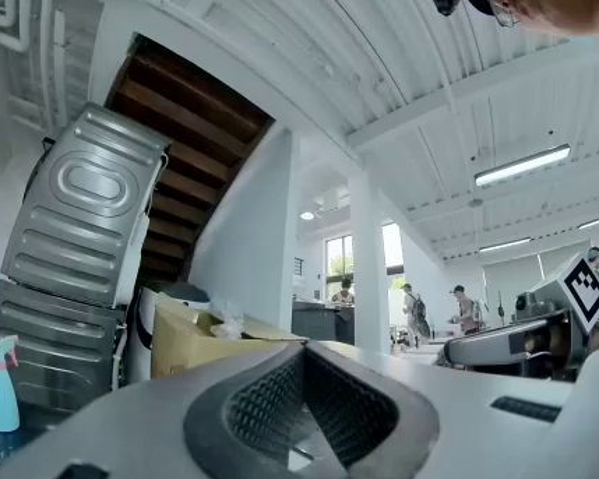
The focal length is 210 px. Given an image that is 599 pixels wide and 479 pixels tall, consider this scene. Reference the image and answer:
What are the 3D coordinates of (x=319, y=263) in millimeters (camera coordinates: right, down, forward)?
(456, 553, 4852)

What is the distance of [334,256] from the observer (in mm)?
4798

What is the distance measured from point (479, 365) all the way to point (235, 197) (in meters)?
2.184

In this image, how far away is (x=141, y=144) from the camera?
0.811 metres

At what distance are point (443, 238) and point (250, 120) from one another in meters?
4.496

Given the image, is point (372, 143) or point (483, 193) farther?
point (483, 193)

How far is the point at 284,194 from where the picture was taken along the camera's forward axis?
1468 mm

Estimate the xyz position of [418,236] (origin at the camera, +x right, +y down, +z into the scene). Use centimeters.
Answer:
(214.4, -5.5, 352.1)

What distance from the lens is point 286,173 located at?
1.526 meters

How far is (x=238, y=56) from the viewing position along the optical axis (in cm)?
107.6

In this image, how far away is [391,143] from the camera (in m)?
1.960

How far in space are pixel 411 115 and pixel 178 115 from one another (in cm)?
188.7

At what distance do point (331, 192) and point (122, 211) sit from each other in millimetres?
3171

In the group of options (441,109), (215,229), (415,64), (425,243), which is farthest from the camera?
(425,243)

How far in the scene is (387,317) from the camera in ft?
5.362

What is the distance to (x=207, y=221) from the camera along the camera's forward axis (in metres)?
2.068

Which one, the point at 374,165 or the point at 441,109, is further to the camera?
the point at 374,165

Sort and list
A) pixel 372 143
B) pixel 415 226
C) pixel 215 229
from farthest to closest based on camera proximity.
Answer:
pixel 415 226, pixel 215 229, pixel 372 143

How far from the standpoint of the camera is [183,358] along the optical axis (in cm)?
58.7

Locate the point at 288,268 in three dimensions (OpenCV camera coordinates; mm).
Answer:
(-68, 180, 1280)

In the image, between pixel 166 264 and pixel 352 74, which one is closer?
pixel 352 74

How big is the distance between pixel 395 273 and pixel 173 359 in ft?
19.345

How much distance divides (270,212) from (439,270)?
5741 mm
